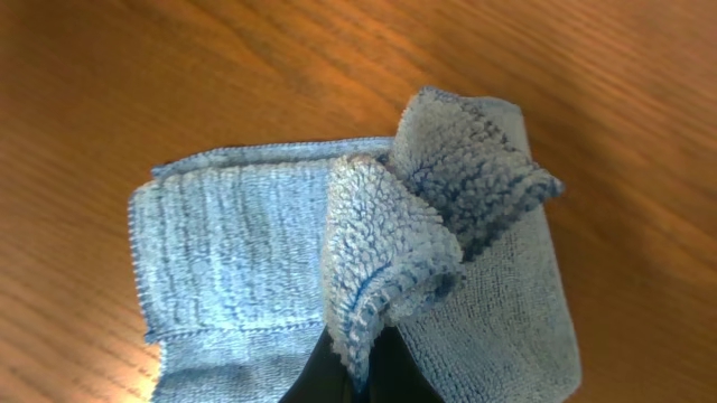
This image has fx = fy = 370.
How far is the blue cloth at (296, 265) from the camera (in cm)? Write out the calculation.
Actual span: about 18.9 cm
Edge pixels: (136, 283), (550, 238)
Span in pixels = sqrt((550 - 136)^2 + (283 - 238)^2) = 416 px
Depth = focal length * actual span / span in pixels = 370 * 18.9 / 416 = 16.8 cm
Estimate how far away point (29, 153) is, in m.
0.163
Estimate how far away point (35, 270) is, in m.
0.155
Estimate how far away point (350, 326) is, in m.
0.079
